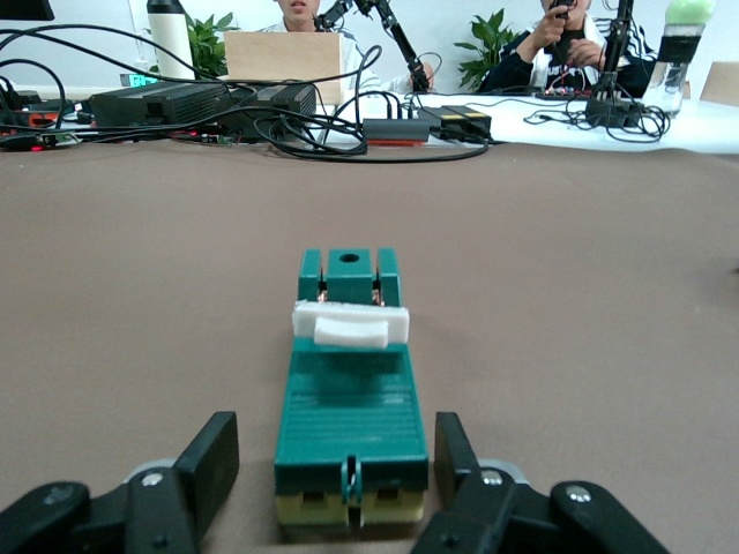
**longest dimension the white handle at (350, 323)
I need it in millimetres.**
39

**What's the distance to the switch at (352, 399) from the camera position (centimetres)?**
14.3

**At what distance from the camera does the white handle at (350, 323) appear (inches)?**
5.7

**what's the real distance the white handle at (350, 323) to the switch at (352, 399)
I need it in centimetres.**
2.4

